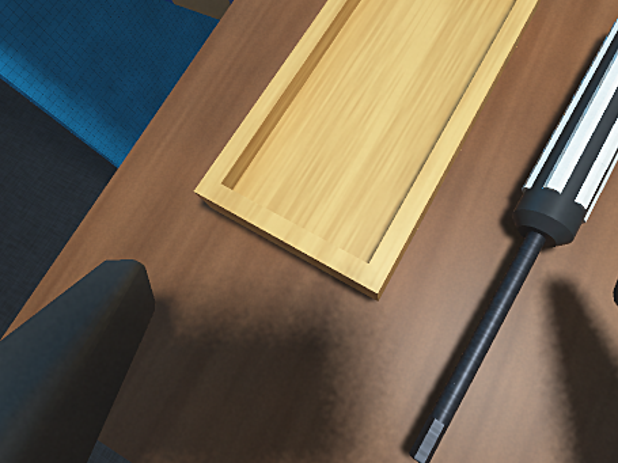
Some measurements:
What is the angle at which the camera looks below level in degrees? Approximately 71 deg
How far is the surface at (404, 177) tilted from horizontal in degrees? Approximately 0 deg
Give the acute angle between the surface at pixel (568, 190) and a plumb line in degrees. Approximately 83 deg
